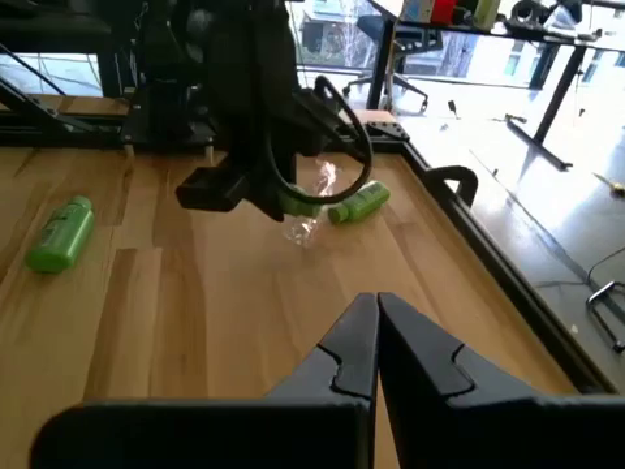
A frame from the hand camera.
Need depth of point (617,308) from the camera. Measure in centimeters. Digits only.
171.1
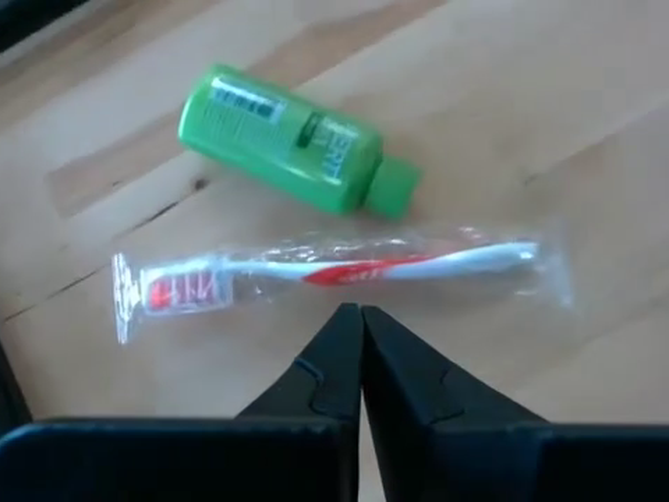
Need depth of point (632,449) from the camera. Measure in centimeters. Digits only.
3.6
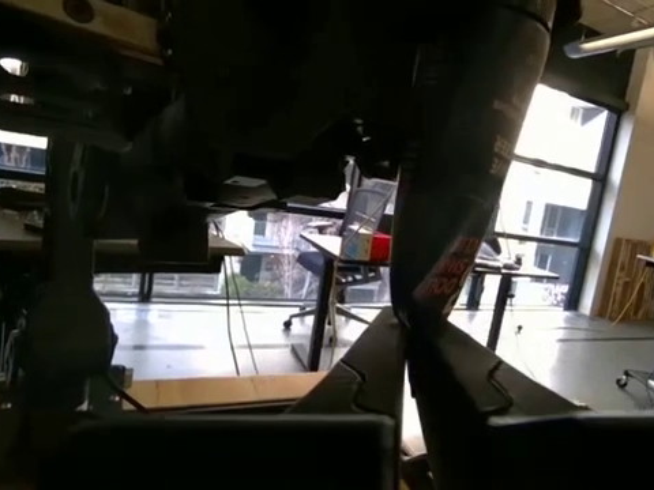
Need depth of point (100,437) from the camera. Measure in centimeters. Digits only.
3.6
